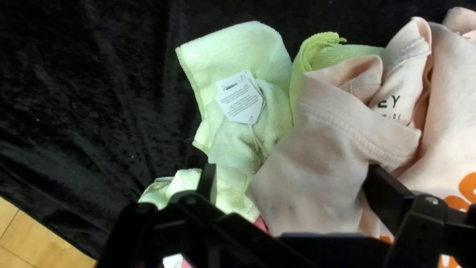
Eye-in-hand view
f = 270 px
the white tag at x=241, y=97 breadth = 0.04 m.
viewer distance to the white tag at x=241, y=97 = 0.24 m.
